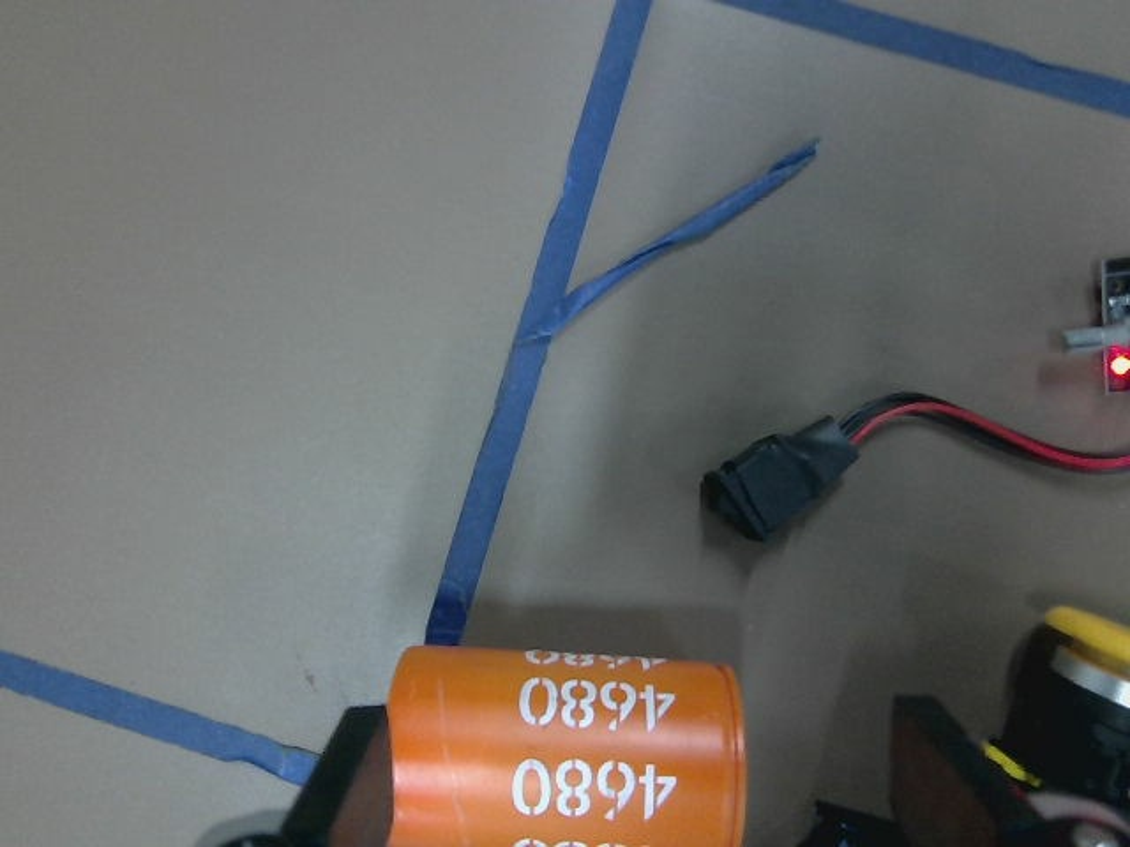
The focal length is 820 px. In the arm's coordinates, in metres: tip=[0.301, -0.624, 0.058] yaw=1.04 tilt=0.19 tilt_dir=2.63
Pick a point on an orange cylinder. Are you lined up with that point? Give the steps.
Orange cylinder: at (565, 752)
Going straight down, the gripper lands at: (629, 703)
Error right in the image ≈ -0.013 m
Error up in the image ≈ -0.009 m
Image right, in the arm's axes = (cos(yaw), sin(yaw)) = (cos(1.04), sin(1.04)) = (0.506, 0.862)
Image up, in the arm's axes = (-sin(yaw), cos(yaw)) = (-0.862, 0.506)
Move = error right * image right + error up * image up = -0.013 * (0.506, 0.862) + (-0.009) * (-0.862, 0.506) = (0.001, -0.016) m
New position = tip + move = (0.301, -0.624) + (0.001, -0.016) = (0.302, -0.640) m
Length of the move = sqrt(0.001^2 + (-0.016)^2) = 0.016 m
Lined up (within 0.02 m)? 0.016 < 0.02, so yes
